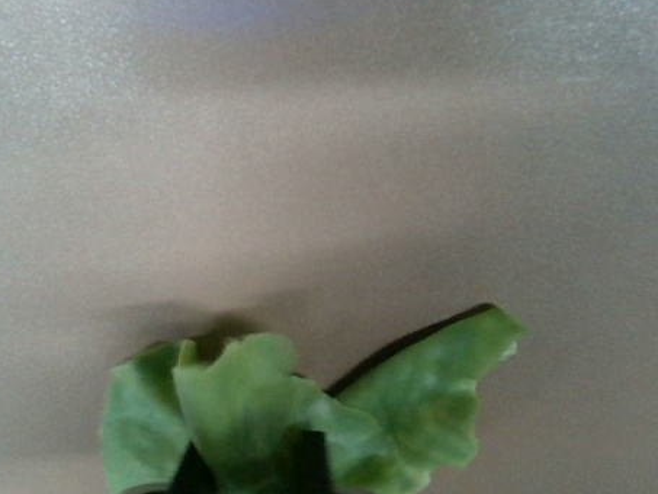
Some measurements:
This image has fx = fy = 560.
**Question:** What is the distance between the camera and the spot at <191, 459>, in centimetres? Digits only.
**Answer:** 13.7

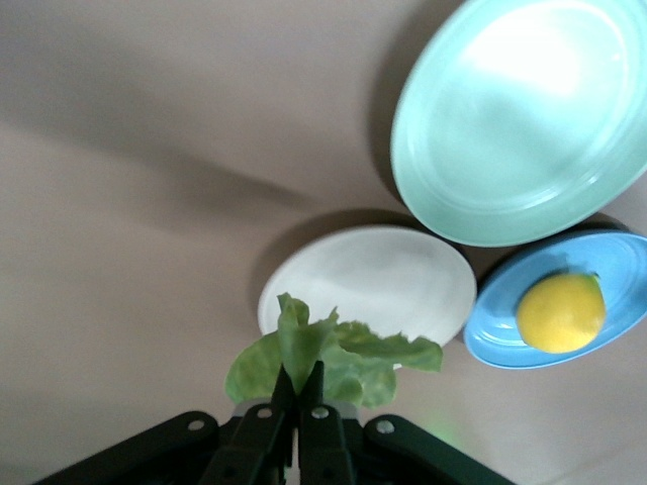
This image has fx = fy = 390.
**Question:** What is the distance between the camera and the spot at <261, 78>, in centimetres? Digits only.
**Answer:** 24.2

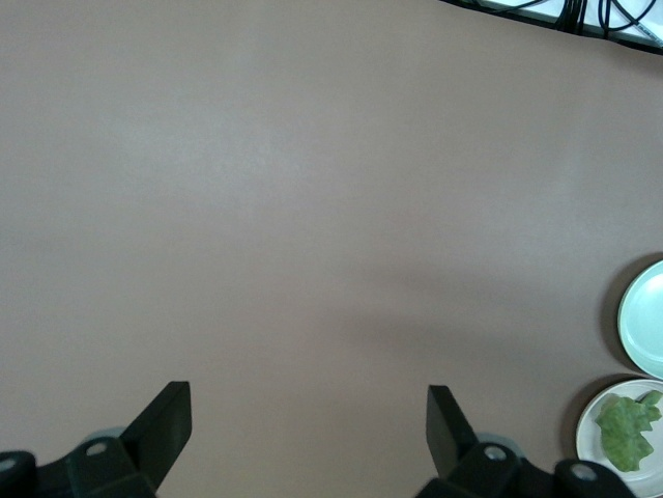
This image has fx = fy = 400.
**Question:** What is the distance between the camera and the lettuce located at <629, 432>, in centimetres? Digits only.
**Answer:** 61.5

